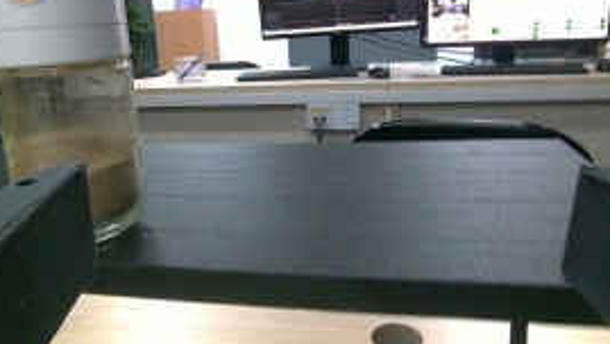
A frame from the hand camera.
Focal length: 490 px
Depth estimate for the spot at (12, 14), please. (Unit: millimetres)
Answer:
178
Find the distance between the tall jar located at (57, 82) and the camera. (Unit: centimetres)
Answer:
18.9
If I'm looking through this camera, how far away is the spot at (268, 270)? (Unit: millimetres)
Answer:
192
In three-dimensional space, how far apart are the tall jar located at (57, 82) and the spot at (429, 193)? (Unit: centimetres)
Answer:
18.5
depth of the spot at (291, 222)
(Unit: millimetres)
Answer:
233
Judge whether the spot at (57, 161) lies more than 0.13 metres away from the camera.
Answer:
yes
